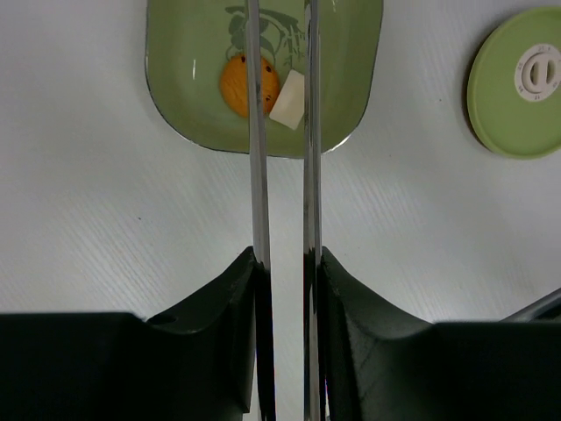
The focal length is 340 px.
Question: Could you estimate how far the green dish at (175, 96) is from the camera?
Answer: Looks like 0.225m.

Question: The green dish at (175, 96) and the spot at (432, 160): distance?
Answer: Best guess: 0.206m.

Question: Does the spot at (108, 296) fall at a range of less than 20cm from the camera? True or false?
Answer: false

